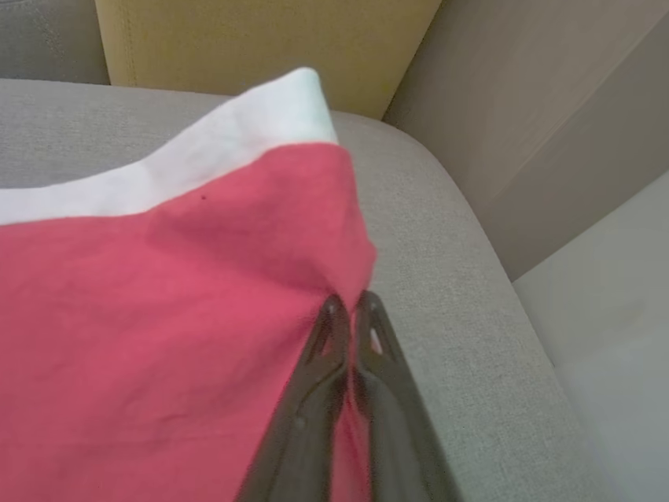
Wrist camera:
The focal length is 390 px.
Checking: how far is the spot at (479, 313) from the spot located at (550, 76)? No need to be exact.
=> 21 centimetres
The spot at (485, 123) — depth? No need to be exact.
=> 38 centimetres
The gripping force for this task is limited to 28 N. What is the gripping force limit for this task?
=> 28 N
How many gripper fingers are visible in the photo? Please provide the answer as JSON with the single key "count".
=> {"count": 2}
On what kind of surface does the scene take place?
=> A grey, upholstered-looking surface
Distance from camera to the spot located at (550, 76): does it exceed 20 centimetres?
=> yep
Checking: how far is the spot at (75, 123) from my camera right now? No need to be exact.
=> 25 centimetres
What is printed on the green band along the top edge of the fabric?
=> The band along the top edge of the fabric is white, not green, and no print is visible on it.
